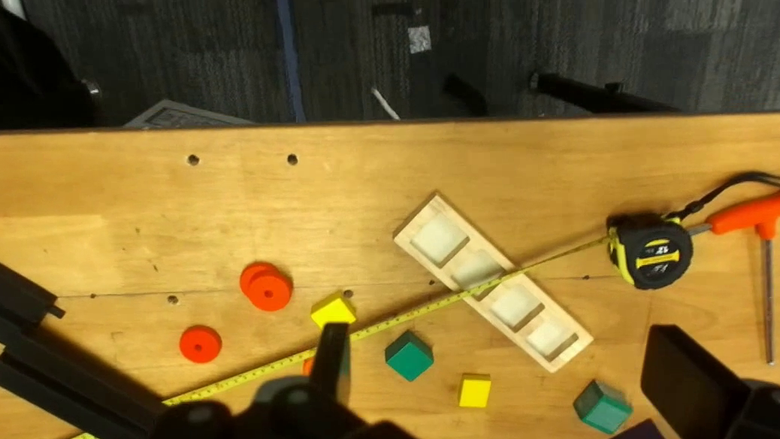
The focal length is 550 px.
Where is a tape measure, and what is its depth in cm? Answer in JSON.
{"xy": [653, 252], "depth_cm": 46.7}
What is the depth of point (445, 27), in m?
1.261
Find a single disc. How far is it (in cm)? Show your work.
Position in the image: (201, 344)
Edge pixels: (179, 344), (221, 344)
Apparent size = 221 − 179 = 42 px
Physical size ≈ 3.9 cm
Distance from the camera = focal length × physical size / apparent size = 550 × 3.9 / 42 = 51.1 cm
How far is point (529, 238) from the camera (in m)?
0.490
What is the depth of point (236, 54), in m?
1.260
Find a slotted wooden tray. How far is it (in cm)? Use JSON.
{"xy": [517, 306], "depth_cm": 51.6}
